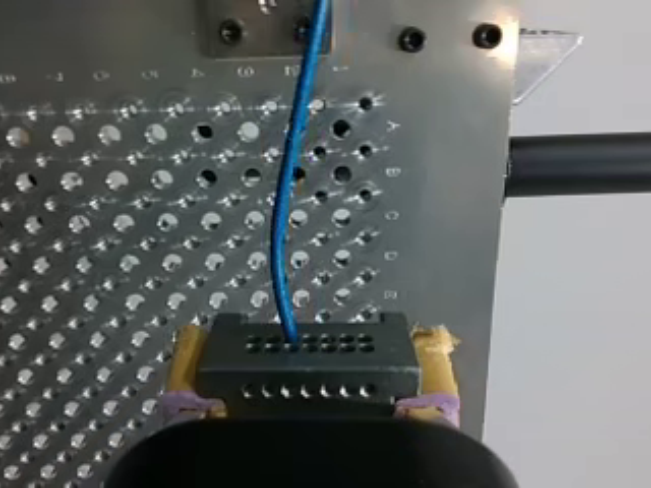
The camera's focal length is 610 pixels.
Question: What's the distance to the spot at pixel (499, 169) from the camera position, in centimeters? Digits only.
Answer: 27.3

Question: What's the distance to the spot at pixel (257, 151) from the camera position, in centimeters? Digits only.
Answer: 26.8

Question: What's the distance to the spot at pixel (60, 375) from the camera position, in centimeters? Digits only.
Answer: 30.5

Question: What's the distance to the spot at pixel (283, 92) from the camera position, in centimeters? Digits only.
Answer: 26.0

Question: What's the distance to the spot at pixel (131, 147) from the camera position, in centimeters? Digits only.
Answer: 26.6

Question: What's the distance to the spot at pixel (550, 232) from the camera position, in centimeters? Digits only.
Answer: 31.5

